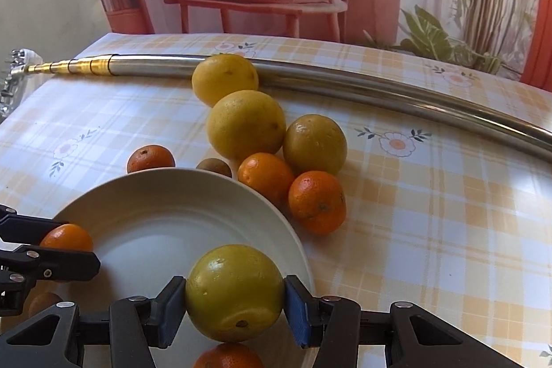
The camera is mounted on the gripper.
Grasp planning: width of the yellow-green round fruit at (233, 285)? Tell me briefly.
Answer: 39 mm, roughly.
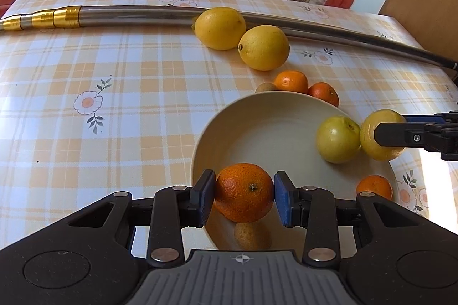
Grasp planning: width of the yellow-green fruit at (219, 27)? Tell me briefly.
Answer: 58 mm, roughly.
